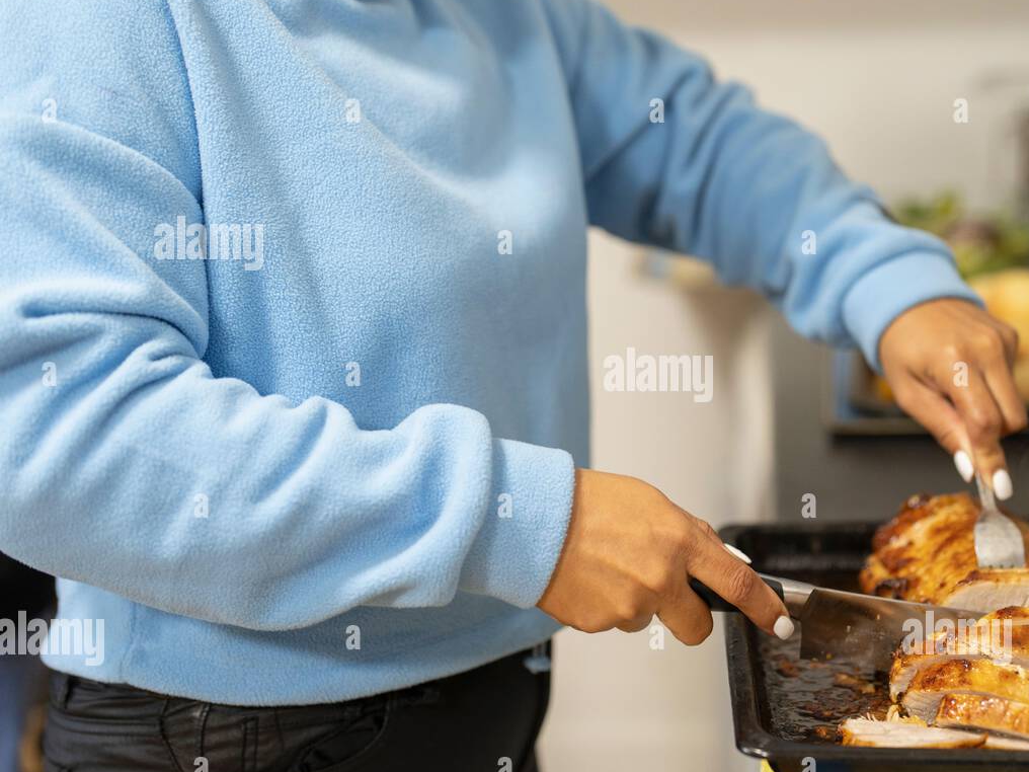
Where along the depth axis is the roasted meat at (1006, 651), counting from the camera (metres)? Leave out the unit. 1.33
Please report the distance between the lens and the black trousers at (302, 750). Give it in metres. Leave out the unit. 1.36
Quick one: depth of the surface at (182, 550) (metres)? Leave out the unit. 1.20
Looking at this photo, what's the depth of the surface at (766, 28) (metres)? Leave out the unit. 2.71
